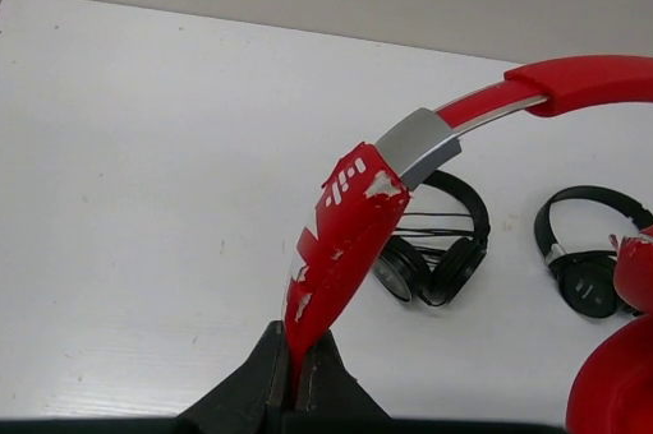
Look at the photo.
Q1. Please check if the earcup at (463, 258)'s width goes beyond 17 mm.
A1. Yes

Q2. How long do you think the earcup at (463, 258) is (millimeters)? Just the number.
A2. 73

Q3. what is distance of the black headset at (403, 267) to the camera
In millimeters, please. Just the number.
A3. 479

